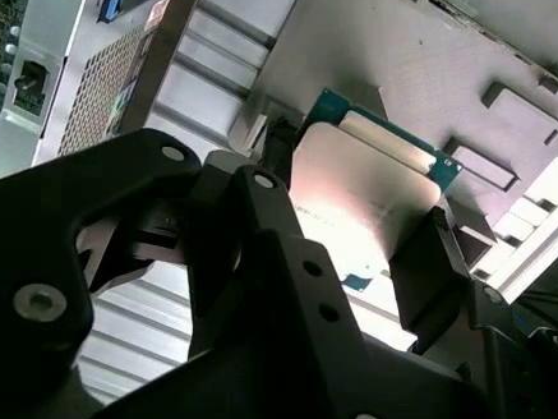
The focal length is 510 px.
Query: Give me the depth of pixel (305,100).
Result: 353 millimetres
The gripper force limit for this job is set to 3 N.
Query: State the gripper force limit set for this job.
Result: The gripper force limit is 3 N.
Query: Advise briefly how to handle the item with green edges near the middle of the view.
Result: Grip gently by its edges
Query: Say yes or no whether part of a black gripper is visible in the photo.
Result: Yes, part of a black gripper is visible.
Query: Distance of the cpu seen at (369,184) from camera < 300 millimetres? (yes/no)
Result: Yes
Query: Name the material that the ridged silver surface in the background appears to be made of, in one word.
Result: Metal
